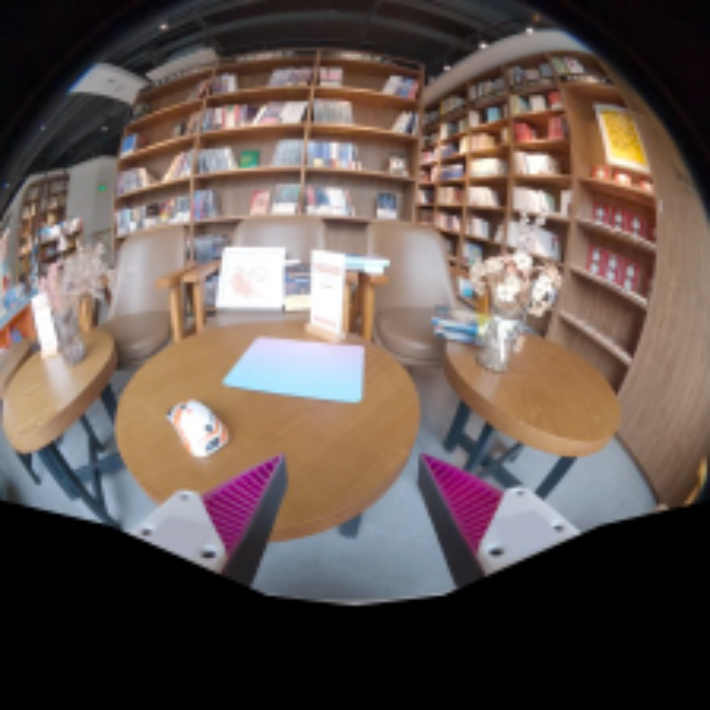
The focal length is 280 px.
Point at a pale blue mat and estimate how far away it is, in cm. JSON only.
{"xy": [296, 372], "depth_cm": 53.7}
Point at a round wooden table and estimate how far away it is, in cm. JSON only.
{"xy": [318, 445], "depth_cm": 38.0}
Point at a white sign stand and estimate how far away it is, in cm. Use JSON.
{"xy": [328, 290], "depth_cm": 64.4}
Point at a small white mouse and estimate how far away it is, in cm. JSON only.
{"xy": [201, 426], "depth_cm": 33.1}
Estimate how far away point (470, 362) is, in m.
0.641
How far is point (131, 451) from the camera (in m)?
0.292
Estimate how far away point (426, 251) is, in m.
1.320
